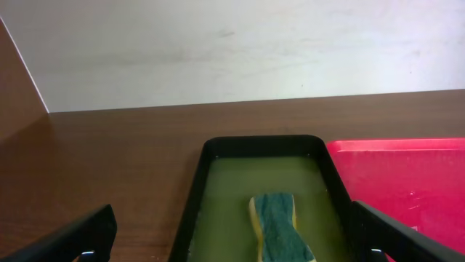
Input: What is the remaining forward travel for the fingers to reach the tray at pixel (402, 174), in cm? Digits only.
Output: 21.2
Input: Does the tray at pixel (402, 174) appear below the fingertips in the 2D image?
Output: no
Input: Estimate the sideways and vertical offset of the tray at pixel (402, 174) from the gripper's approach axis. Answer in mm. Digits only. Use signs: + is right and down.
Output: +251, +136
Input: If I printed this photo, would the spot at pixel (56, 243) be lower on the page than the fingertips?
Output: yes
